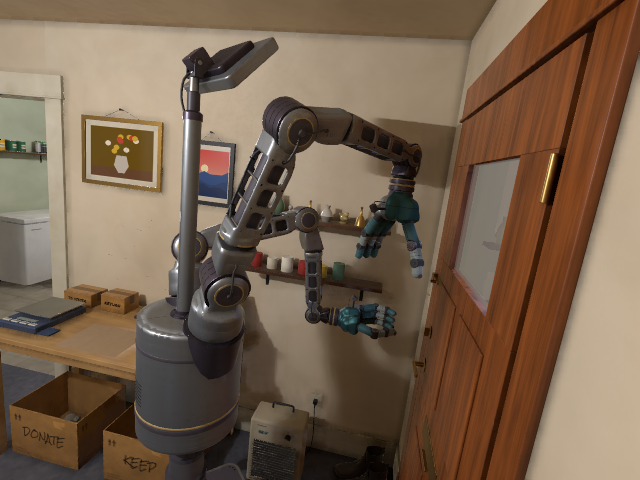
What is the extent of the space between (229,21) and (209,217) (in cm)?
107.5

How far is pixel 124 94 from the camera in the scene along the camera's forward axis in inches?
81.62

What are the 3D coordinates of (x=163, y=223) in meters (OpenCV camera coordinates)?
(-0.997, -0.105, 2.172)

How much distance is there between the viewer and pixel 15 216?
160.19 inches

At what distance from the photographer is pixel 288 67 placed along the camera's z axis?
6.126 feet

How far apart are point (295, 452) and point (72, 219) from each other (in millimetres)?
2051

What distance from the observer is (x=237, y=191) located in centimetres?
89.5

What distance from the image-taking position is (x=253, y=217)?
882mm

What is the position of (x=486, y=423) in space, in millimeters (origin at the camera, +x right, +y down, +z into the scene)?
(369, 406, 755)

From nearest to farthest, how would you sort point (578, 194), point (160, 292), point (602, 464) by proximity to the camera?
point (602, 464) → point (578, 194) → point (160, 292)

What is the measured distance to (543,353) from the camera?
566 millimetres

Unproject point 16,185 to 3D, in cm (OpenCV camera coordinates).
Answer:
(-395.2, -71.0, 443.9)

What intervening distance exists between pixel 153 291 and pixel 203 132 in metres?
1.095

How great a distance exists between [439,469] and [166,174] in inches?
79.78

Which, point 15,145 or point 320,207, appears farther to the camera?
point 15,145

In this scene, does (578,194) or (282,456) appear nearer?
(578,194)

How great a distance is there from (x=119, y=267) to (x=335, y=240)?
148.1 cm

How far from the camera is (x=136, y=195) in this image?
2174 millimetres

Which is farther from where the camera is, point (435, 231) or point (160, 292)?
point (160, 292)

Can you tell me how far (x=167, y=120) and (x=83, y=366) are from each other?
4.670 feet

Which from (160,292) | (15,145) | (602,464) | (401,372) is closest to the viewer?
(602,464)

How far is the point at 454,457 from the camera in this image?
919mm

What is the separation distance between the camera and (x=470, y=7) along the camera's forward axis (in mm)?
1380
